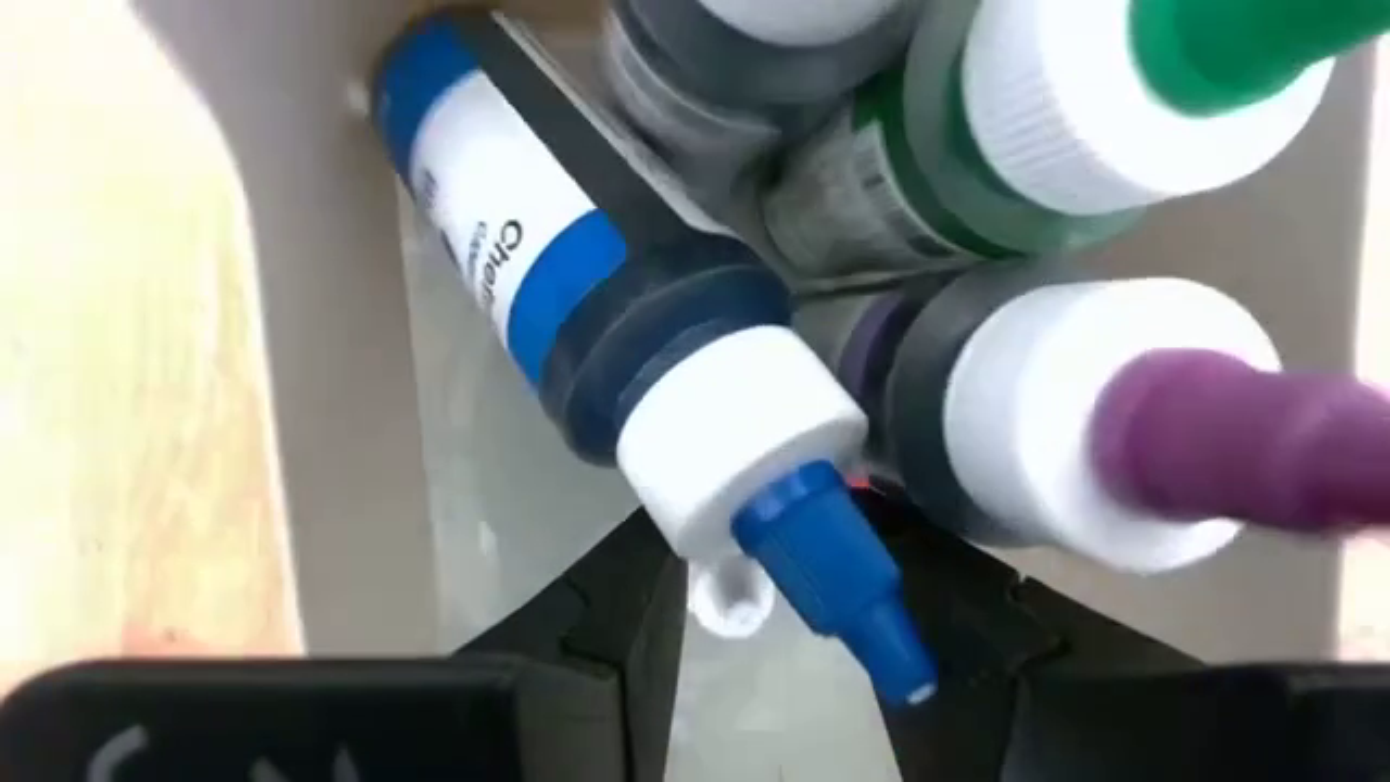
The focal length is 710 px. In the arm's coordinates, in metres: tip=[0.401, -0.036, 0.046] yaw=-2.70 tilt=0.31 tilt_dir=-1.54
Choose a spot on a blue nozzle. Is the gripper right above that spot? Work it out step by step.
Blue nozzle: at (822, 552)
Spot straight below the gripper: (765, 514)
Error right in the image ≈ -0.002 m
Error up in the image ≈ 0.004 m
Image right, in the arm's axes = (cos(yaw), sin(yaw)) = (cos(-2.70), sin(-2.70)) = (-0.904, -0.427)
Image up, in the arm's axes = (-sin(yaw), cos(yaw)) = (0.427, -0.904)
Move = error right × image right + error up × image up = -0.002 × (-0.904, -0.427) + 0.004 × (0.427, -0.904) = (0.004, -0.003) m
New position = tip + move = (0.401, -0.036) + (0.004, -0.003) = (0.405, -0.039) m
Length of the move = √(0.004² + (-0.003)²) = 0.005 m
Lined up (within 0.02 m)? 0.005 < 0.02, so yes
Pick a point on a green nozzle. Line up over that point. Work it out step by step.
Green nozzle: at (1230, 40)
Spot straight below the gripper: (765, 514)
Error right in the image ≈ 0.025 m
Error up in the image ≈ 0.051 m
Image right, in the arm's axes = (cos(yaw), sin(yaw)) = (cos(-2.70), sin(-2.70)) = (-0.904, -0.427)
Image up, in the arm's axes = (-sin(yaw), cos(yaw)) = (0.427, -0.904)
Move = error right × image right + error up × image up = 0.025 × (-0.904, -0.427) + 0.051 × (0.427, -0.904) = (-0.001, -0.057) m
New position = tip + move = (0.401, -0.036) + (-0.001, -0.057) = (0.400, -0.093) m
Length of the move = √((-0.001)² + (-0.057)²) = 0.057 m
Lined up to begin with (within 0.02 m)? 0.057 ≥ 0.02, so no
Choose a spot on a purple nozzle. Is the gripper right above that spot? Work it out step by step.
Purple nozzle: at (1130, 422)
Spot straight below the gripper: (765, 514)
Error right in the image ≈ 0.021 m
Error up in the image ≈ 0.020 m
Image right, in the arm's axes = (cos(yaw), sin(yaw)) = (cos(-2.70), sin(-2.70)) = (-0.904, -0.427)
Image up, in the arm's axes = (-sin(yaw), cos(yaw)) = (0.427, -0.904)
Move = error right × image right + error up × image up = 0.021 × (-0.904, -0.427) + 0.020 × (0.427, -0.904) = (-0.010, -0.027) m
New position = tip + move = (0.401, -0.036) + (-0.010, -0.027) = (0.391, -0.063) m
Length of the move = √((-0.010)² + (-0.027)²) = 0.029 m
Lined up (within 0.02 m)? 0.029 ≥ 0.02, so no
